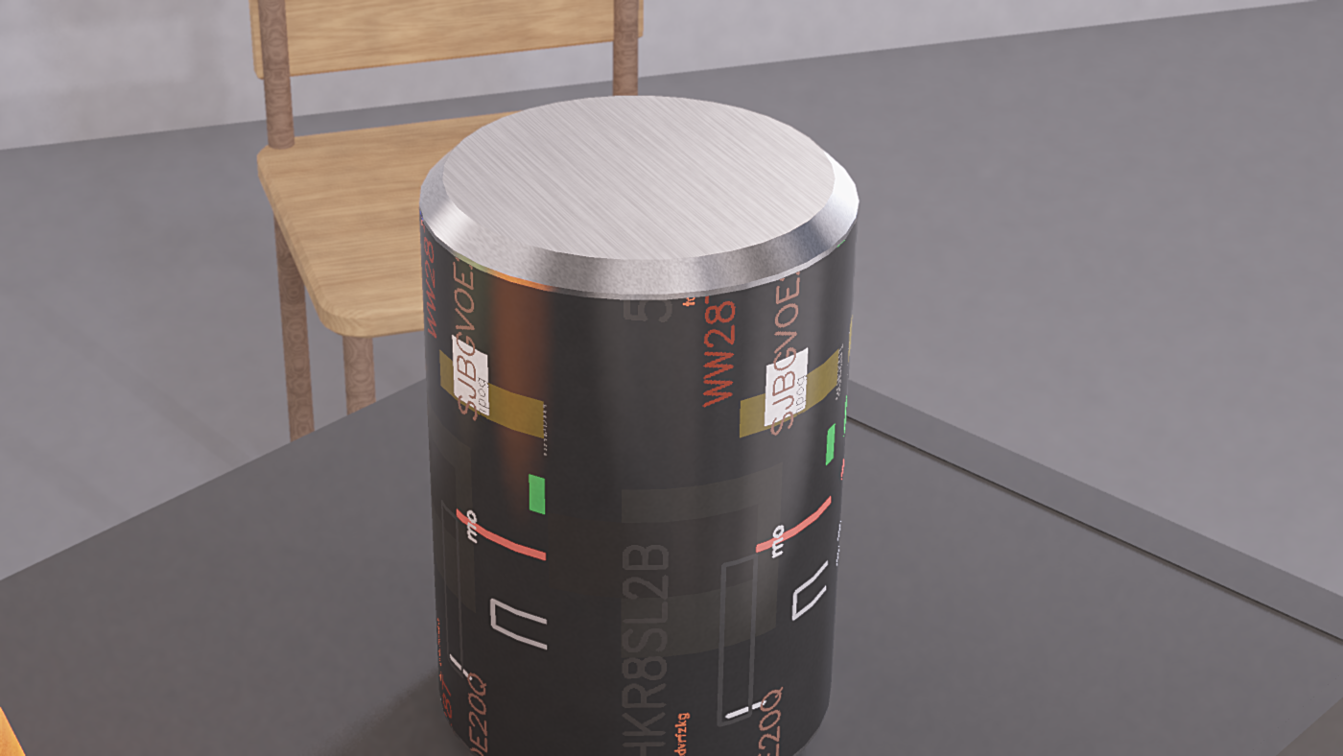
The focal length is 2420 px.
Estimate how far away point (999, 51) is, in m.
4.04
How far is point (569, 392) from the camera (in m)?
0.39
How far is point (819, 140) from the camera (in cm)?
371.2
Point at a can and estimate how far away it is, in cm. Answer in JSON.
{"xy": [636, 428], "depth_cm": 38.8}
